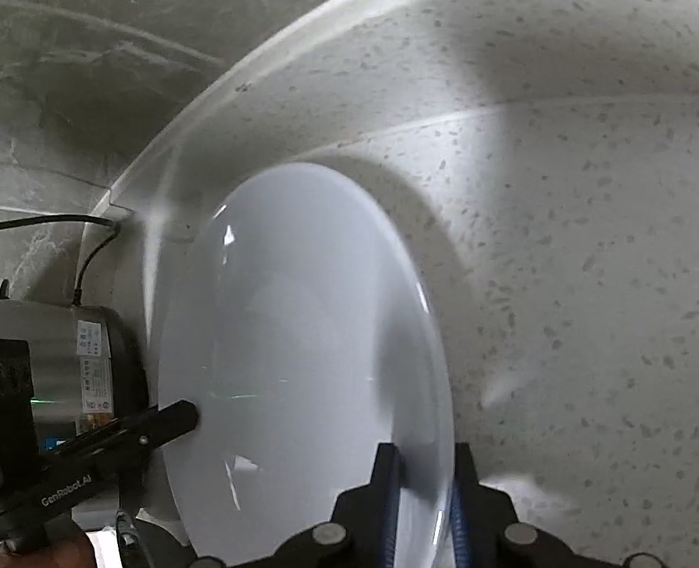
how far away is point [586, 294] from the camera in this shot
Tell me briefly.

The distance from the camera to point [586, 294] is 9.7 centimetres.

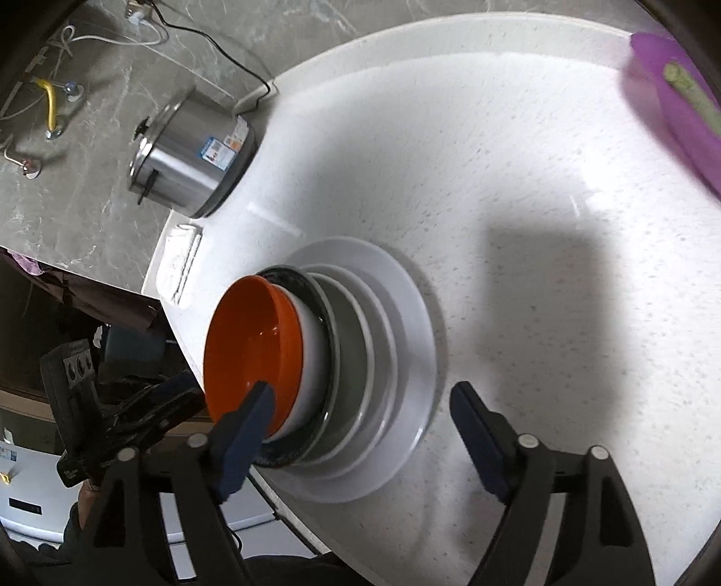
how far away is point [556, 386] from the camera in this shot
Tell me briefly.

The distance from the camera to point [556, 386] is 12.7 centimetres.

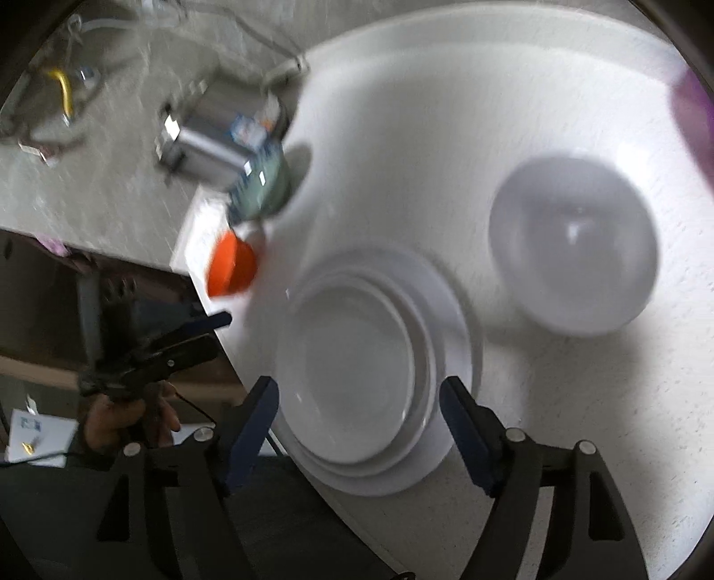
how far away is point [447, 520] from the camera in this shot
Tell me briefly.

The distance from the camera to point [447, 520] is 15.8 centimetres.

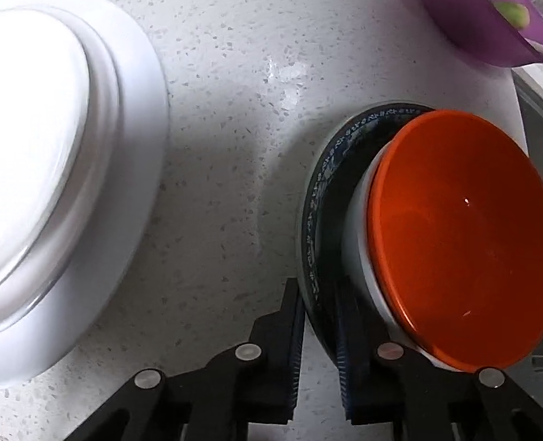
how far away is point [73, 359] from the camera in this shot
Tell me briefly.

The distance from the camera to point [73, 359] is 14.2 centimetres.

